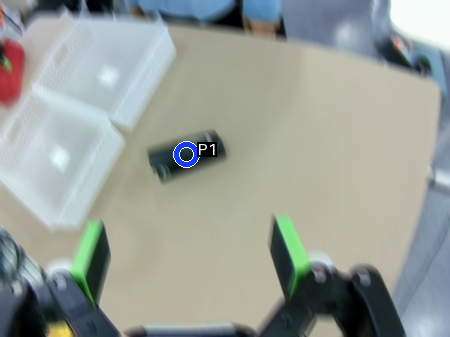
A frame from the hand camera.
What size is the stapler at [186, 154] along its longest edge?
4.5 in.
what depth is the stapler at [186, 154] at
18.3 in.
